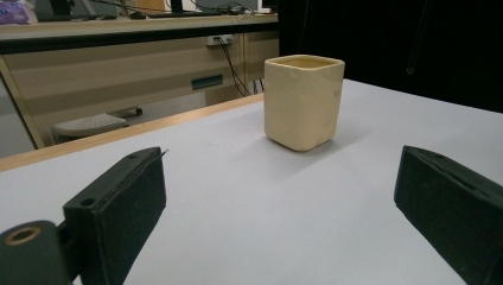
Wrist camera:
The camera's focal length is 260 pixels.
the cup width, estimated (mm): 98
